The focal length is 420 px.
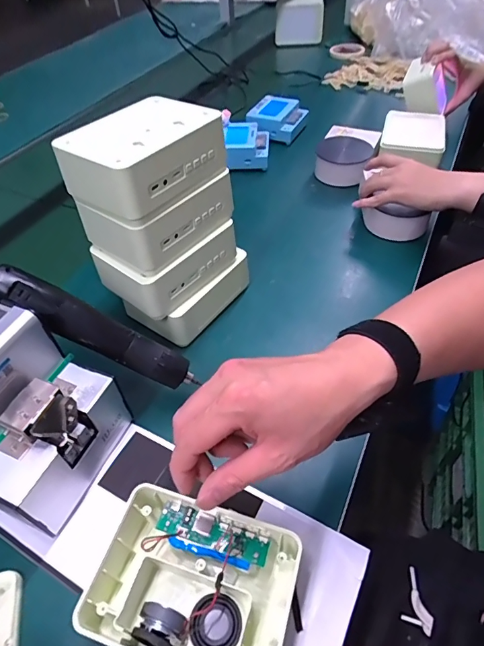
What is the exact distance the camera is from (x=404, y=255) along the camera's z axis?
0.603 m

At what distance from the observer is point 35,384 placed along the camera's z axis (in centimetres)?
34.9

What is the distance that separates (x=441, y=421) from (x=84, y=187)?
1.027 m

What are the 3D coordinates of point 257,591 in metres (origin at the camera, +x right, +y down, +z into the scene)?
(0.012, 0.214, 0.332)

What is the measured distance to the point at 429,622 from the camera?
1.286 ft

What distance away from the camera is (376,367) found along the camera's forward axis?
0.280m

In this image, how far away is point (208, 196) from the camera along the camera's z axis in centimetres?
44.1

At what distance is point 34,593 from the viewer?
0.336 meters

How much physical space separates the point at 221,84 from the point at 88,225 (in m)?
0.835

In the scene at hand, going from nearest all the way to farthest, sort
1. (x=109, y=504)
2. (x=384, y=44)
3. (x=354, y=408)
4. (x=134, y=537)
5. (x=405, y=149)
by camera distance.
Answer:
(x=354, y=408)
(x=134, y=537)
(x=109, y=504)
(x=405, y=149)
(x=384, y=44)

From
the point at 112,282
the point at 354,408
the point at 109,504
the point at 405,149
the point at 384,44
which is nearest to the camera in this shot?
the point at 354,408

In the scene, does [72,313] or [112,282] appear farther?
[112,282]

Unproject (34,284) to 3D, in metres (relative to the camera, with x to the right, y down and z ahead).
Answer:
(-0.189, -0.035, 0.379)

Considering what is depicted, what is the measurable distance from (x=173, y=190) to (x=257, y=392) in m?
0.232

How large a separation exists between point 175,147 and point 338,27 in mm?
1288

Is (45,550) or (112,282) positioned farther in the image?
(112,282)

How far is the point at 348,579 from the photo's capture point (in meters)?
0.337

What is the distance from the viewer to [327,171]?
0.713 m

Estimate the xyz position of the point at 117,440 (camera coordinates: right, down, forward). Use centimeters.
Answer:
(-12.6, 11.9, 42.2)

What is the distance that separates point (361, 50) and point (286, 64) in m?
0.228

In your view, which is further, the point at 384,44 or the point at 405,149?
the point at 384,44

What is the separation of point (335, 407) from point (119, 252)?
10.90 inches

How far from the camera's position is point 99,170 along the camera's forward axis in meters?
0.355
